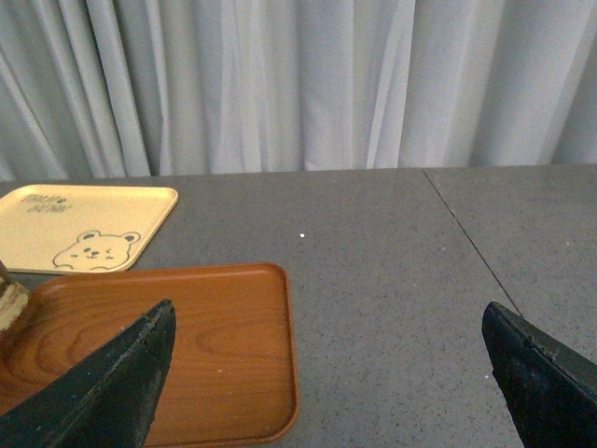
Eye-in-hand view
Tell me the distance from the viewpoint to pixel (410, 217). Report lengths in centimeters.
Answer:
58.5 cm
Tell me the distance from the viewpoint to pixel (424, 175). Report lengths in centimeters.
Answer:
70.6 cm
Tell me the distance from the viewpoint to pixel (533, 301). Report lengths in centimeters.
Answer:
42.8 cm
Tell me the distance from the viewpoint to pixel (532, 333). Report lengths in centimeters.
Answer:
8.4 cm
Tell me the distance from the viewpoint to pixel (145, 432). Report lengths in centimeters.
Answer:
8.5 cm
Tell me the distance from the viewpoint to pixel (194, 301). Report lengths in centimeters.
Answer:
43.5 cm
